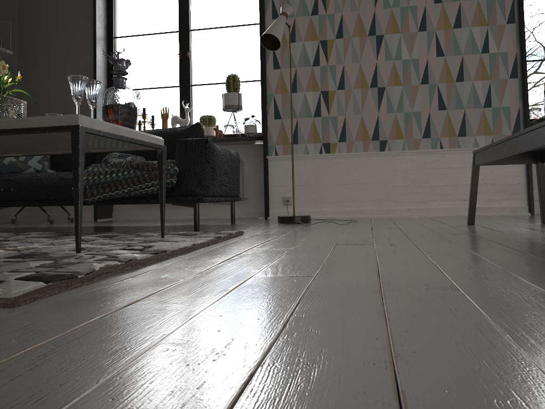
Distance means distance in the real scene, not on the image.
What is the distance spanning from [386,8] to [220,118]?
33.2 meters

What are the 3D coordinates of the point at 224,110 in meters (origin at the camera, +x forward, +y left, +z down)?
(4.58, 0.47, -0.92)

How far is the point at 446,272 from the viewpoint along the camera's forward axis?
1200 millimetres

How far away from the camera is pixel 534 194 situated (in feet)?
14.2

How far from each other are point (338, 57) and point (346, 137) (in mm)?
764

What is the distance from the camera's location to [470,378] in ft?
1.69

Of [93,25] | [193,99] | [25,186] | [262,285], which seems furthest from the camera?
[193,99]

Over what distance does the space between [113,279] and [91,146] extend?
120 cm

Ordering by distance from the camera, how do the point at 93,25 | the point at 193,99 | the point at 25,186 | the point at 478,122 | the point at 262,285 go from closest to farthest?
the point at 262,285 < the point at 25,186 < the point at 478,122 < the point at 93,25 < the point at 193,99

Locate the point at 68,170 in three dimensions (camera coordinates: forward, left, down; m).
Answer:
(3.68, 1.59, -0.27)

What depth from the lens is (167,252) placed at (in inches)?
64.2

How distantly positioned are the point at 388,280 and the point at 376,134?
3391mm

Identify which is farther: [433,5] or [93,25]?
[93,25]

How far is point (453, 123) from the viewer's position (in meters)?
4.19

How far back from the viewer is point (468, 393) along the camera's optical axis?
0.48 m

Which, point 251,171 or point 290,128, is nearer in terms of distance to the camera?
point 290,128

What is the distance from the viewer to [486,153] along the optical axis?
2.57m

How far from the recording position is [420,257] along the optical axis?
4.95 feet

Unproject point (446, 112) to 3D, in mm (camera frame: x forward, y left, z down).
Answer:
(4197, -1556, -822)

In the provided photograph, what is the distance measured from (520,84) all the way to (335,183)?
71.8 inches

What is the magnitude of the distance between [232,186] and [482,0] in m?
2.82

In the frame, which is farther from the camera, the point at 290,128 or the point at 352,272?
the point at 290,128

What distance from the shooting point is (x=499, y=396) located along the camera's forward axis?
468mm
